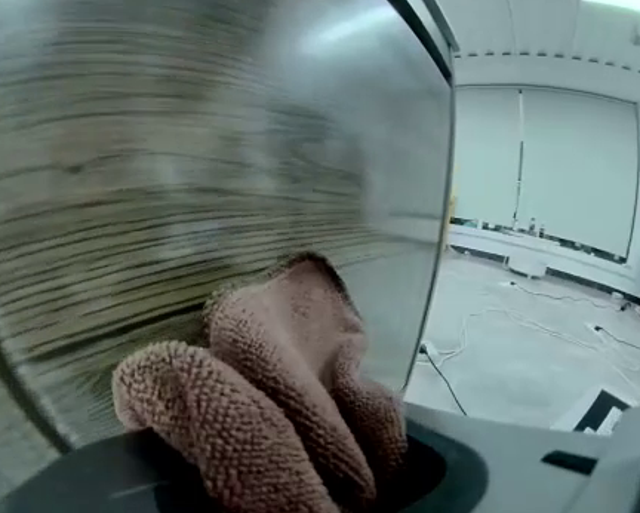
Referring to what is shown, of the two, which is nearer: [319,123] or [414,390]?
[319,123]

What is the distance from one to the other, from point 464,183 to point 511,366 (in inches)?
116.01

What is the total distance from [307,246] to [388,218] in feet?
0.26

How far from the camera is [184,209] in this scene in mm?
74

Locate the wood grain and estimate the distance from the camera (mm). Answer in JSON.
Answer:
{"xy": [166, 178], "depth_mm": 67}

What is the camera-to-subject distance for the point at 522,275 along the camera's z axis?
6.424 ft

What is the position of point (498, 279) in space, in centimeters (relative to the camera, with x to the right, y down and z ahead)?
(167.2, 16.8, 177.6)

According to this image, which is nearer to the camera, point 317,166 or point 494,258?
point 317,166

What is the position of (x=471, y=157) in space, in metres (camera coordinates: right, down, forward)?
(2.083, -1.420, 2.707)

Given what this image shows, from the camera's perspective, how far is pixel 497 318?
3.408 ft

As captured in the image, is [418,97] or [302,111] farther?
[418,97]

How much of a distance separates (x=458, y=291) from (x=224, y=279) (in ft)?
5.54

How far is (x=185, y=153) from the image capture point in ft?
0.25

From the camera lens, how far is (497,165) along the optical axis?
250.0cm

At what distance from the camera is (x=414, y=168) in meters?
0.19

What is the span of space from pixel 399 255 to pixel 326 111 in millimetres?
133

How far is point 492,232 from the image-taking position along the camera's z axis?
259.2 centimetres

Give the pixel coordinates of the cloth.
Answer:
(267,415)

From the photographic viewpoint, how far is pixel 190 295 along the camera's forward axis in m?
0.08
